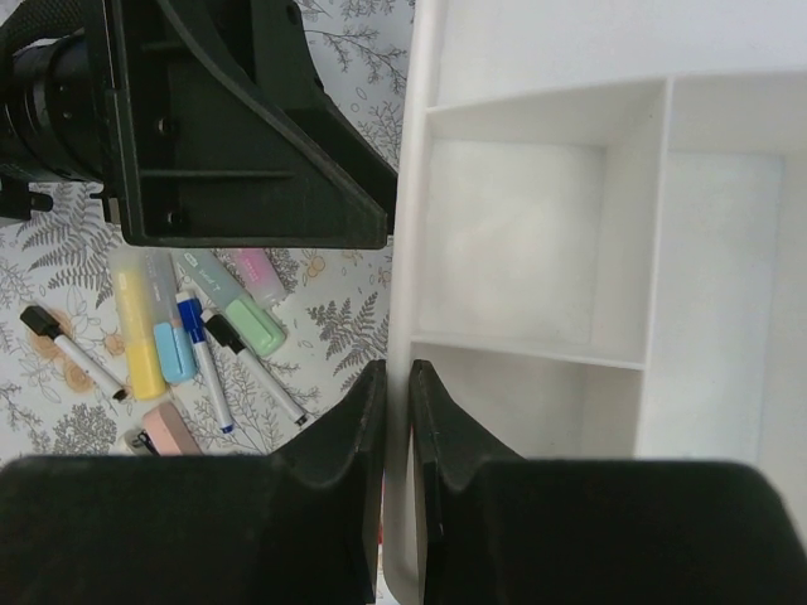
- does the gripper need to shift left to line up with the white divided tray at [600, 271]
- No
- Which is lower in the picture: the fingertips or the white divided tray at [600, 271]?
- The fingertips
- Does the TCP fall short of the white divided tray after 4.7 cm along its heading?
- No
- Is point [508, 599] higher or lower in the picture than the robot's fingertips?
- Lower
